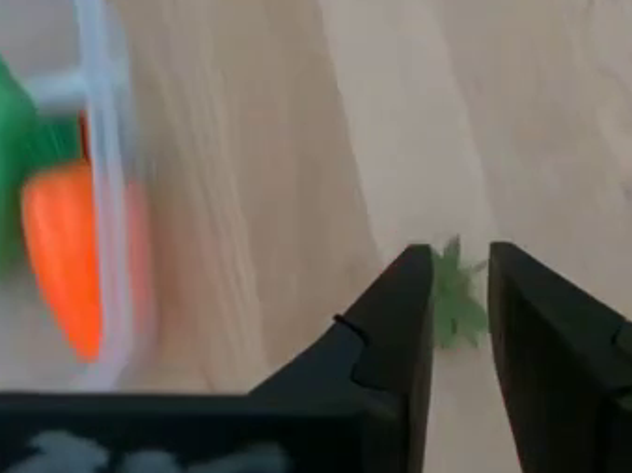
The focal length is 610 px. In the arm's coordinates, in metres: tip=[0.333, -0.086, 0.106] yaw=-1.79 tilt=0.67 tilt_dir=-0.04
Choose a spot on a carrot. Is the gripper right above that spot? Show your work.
Carrot: pixel (58, 190)
Going straight down, the gripper lands at: (475, 307)
Offset right in the picture ≈ -0.143 m
Offset up in the picture ≈ 0.038 m
Picture right, in the arm's axes = (cos(yaw), sin(yaw)) = (cos(-1.79), sin(-1.79)) = (-0.217, -0.976)
Picture up, in the arm's axes = (-sin(yaw), cos(yaw)) = (0.976, -0.217)
Move = offset right × picture right + offset up × picture up = -0.143 × (-0.217, -0.976) + 0.038 × (0.976, -0.217) = (0.068, 0.131) m
Goal = tip + move = (0.333, -0.086) + (0.068, 0.131) = (0.401, 0.045) m
Distance to move = √(0.068² + 0.131²) = 0.148 m
Lined up (within 0.02 m)? 0.148 ≥ 0.02, so no
